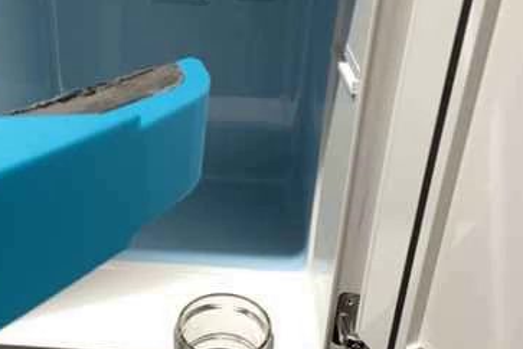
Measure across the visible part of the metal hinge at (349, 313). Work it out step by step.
True size ≈ 2.9 cm
Edge pixels: (349, 293), (349, 348)
Apparent size = 348 - 293 = 55 px
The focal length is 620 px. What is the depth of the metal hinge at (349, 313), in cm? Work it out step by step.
Depth = focal length × true size / apparent size = 620 × 2.9 / 55 = 32.7 cm
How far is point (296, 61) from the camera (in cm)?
45.4
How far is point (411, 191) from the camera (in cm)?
27.1
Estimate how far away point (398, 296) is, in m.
0.290
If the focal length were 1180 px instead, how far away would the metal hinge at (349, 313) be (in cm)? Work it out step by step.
Depth = focal length × true size / apparent size = 1180 × 2.9 / 55 = 62.2 cm
